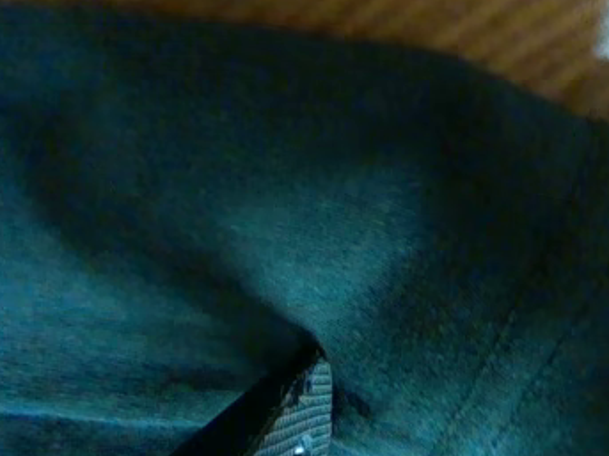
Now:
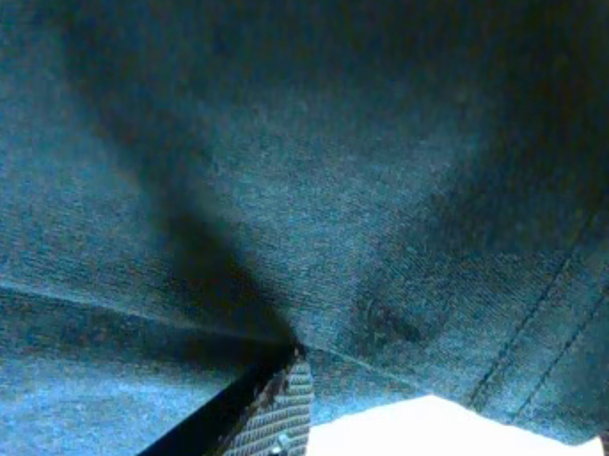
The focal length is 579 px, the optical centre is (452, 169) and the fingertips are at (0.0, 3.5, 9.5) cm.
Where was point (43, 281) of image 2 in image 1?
out of view
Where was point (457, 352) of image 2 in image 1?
[402, 431]
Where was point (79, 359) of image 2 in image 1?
out of view
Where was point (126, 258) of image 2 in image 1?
[83, 365]
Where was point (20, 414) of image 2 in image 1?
out of view
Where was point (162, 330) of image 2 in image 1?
[118, 432]
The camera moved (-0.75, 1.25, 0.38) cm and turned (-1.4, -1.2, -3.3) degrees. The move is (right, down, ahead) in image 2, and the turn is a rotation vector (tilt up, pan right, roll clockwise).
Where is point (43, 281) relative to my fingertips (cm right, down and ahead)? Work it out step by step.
In image 1: out of view, so can't triangulate
Depth: about 8.0 cm
Right of the camera = (x - centre x) * depth / focal length = (43 - 452) * 8.0 / 579 = -5.7 cm
Down from the camera = (y - centre y) * depth / focal length = (281 - 169) * 8.0 / 579 = 1.5 cm
From the fingertips = (right, down, depth) - fingertips = (-5.7, 1.5, 8.0) - (0.0, 3.5, 9.5) = (-5.7, -2.0, -1.5) cm
Between the fingers? no
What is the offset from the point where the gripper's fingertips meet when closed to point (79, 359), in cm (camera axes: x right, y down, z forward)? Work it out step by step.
In image 1: out of view, so can't triangulate
Depth: about 8.9 cm
Right of the camera = (x - centre x) * depth / focal length = (79 - 452) * 8.9 / 579 = -5.7 cm
Down from the camera = (y - centre y) * depth / focal length = (359 - 169) * 8.9 / 579 = 2.9 cm
From the fingertips = (right, down, depth) - fingertips = (-5.7, 2.9, 8.9) - (0.0, 3.5, 9.5) = (-5.7, -0.6, -0.6) cm
Between the fingers? no
